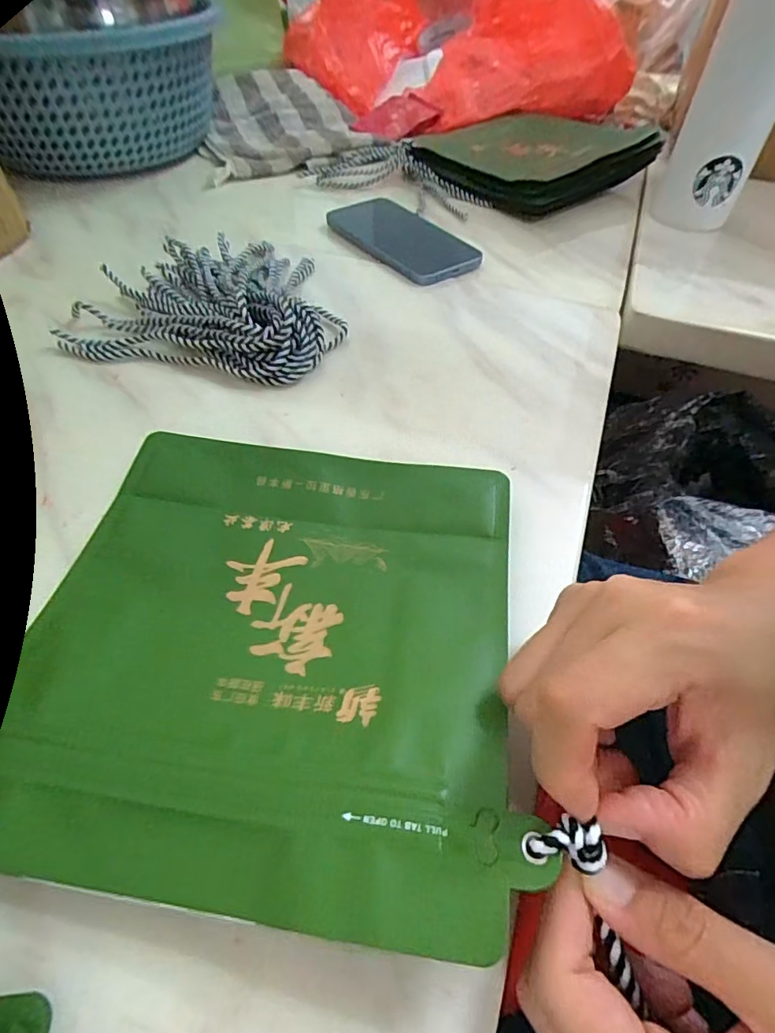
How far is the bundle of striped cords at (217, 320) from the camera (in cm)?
37.2
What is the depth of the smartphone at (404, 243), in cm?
46.0
